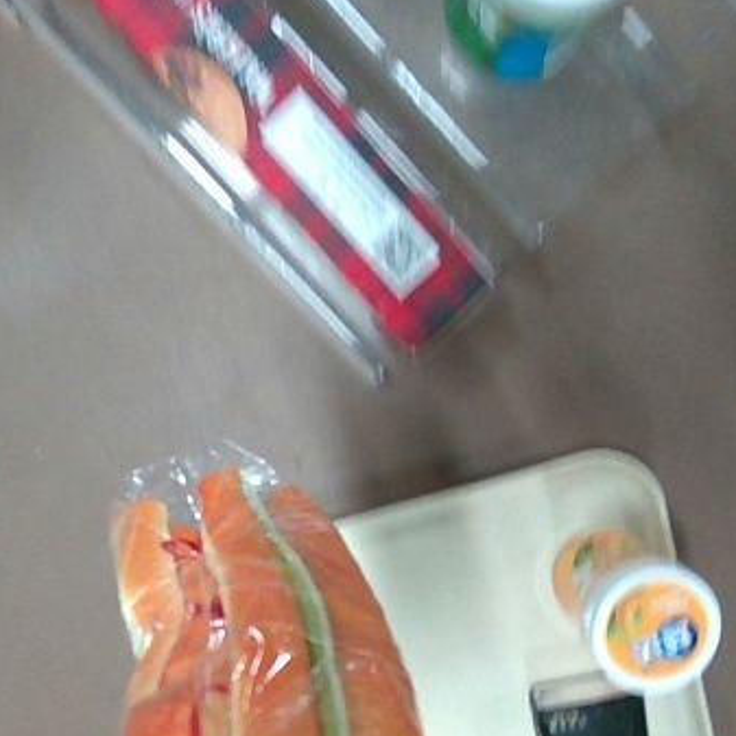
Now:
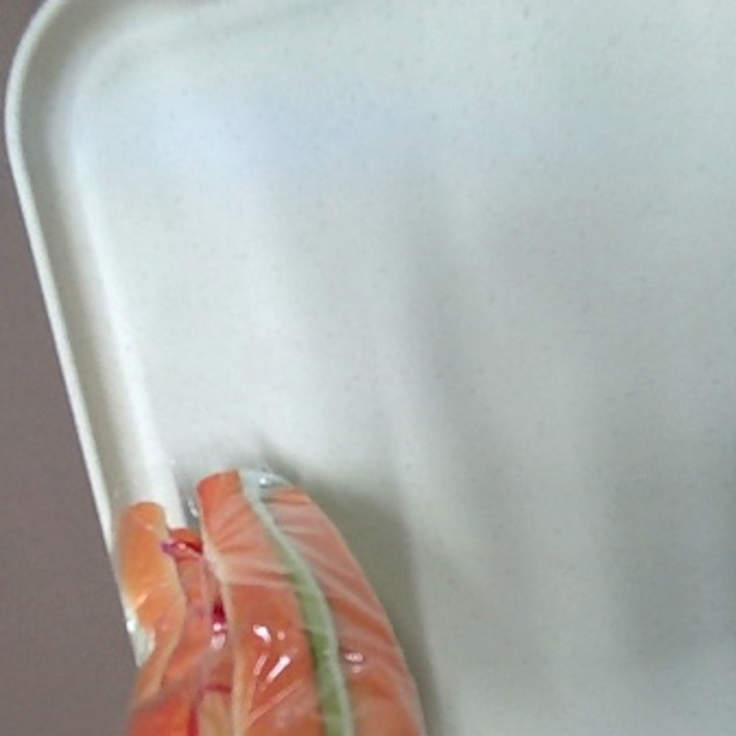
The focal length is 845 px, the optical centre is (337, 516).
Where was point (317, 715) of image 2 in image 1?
moved
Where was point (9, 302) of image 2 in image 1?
hidden
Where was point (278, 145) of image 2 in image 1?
hidden
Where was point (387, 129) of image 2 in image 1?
hidden
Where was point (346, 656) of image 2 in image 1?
moved
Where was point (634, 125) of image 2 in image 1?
[409, 600]
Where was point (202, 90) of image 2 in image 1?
hidden
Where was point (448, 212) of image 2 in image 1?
hidden
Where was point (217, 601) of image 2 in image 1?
moved
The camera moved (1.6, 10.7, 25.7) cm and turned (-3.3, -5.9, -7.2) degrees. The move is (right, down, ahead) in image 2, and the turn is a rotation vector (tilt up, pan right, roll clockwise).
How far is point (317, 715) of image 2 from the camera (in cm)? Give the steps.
Match in image 1: it moved, so can't triangulate
Estimated depth ≈ 10.7 cm
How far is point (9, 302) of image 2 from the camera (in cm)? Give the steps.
Match in image 1: hidden, so can't triangulate
Estimated depth ≈ 20.7 cm
